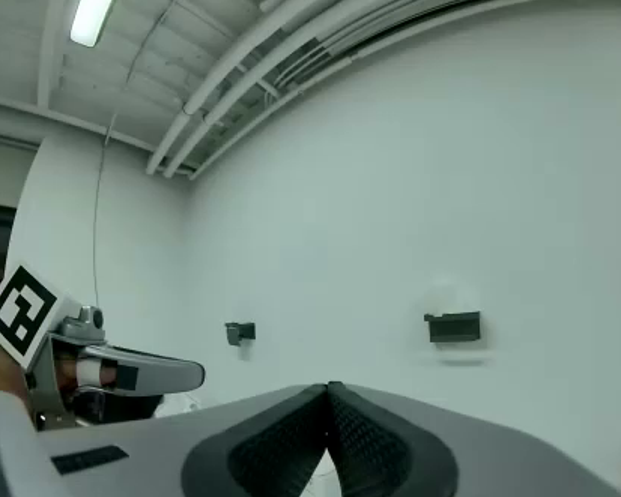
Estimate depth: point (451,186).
About 28.2 inches
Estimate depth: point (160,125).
About 71.2 inches
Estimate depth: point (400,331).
About 28.8 inches
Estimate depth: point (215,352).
About 56.9 inches
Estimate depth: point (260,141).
About 61.4 inches
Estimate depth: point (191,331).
About 68.0 inches
